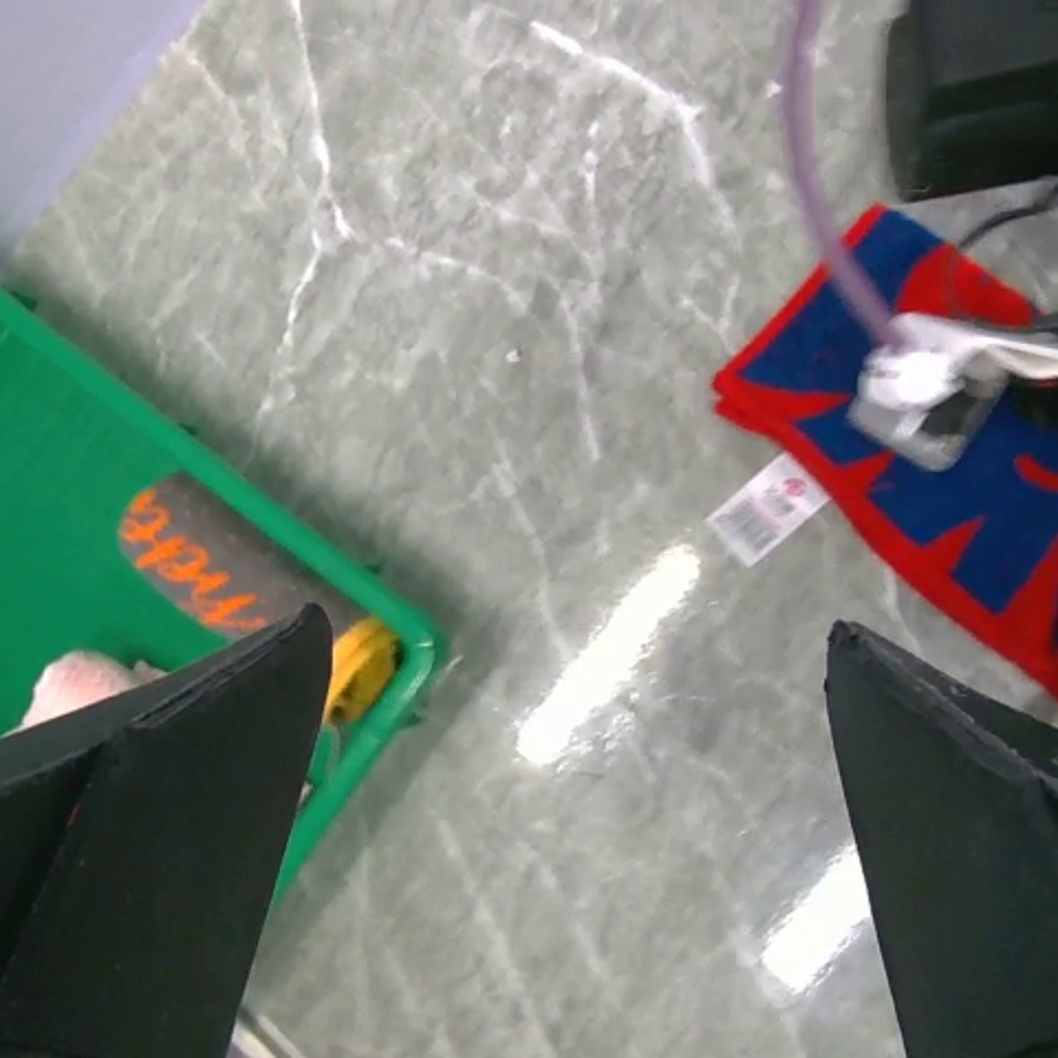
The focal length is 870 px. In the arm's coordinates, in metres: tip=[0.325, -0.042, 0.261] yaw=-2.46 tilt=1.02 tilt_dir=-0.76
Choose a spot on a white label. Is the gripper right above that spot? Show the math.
White label: pixel (765, 514)
Spot straight below the gripper: (706, 642)
Error right in the image ~ 0.027 m
Error up in the image ~ 0.059 m
Image right, in the arm's axes = (cos(yaw), sin(yaw)) = (cos(-2.46), sin(-2.46)) = (-0.777, -0.630)
Image up, in the arm's axes = (-sin(yaw), cos(yaw)) = (0.630, -0.777)
Move = error right * image right + error up * image up = 0.027 * (-0.777, -0.630) + 0.059 * (0.630, -0.777) = (0.016, -0.063) m
Goal = tip + move = (0.325, -0.042) + (0.016, -0.063) = (0.341, -0.105) m
Distance to move = sqrt(0.016**2 + (-0.063)**2) = 0.065 m
Lined up (within 0.02 m)? 0.065 >= 0.02, so no
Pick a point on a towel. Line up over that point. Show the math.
Towel: pixel (966, 516)
Spot straight below the gripper: (706, 642)
Error right in the image ~ 0.114 m
Error up in the image ~ 0.056 m
Image right, in the arm's axes = (cos(yaw), sin(yaw)) = (cos(-2.46), sin(-2.46)) = (-0.777, -0.630)
Image up, in the arm's axes = (-sin(yaw), cos(yaw)) = (0.630, -0.777)
Move = error right * image right + error up * image up = 0.114 * (-0.777, -0.630) + 0.056 * (0.630, -0.777) = (-0.053, -0.115) m
Goal = tip + move = (0.325, -0.042) + (-0.053, -0.115) = (0.272, -0.157) m
Distance to move = sqrt((-0.053)**2 + (-0.115)**2) = 0.127 m
Lined up before the move (within 0.02 m)? 0.127 >= 0.02, so no
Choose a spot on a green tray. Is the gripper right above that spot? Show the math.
Green tray: pixel (40, 510)
Spot straight below the gripper: (706, 642)
Error right in the image ~ -0.350 m
Error up in the image ~ 0.064 m
Image right, in the arm's axes = (cos(yaw), sin(yaw)) = (cos(-2.46), sin(-2.46)) = (-0.777, -0.630)
Image up, in the arm's axes = (-sin(yaw), cos(yaw)) = (0.630, -0.777)
Move = error right * image right + error up * image up = -0.350 * (-0.777, -0.630) + 0.064 * (0.630, -0.777) = (0.312, 0.171) m
Goal = tip + move = (0.325, -0.042) + (0.312, 0.171) = (0.637, 0.129) m
Distance to move = sqrt(0.312**2 + 0.171**2) = 0.356 m
Lined up (within 0.02 m)? 0.356 >= 0.02, so no
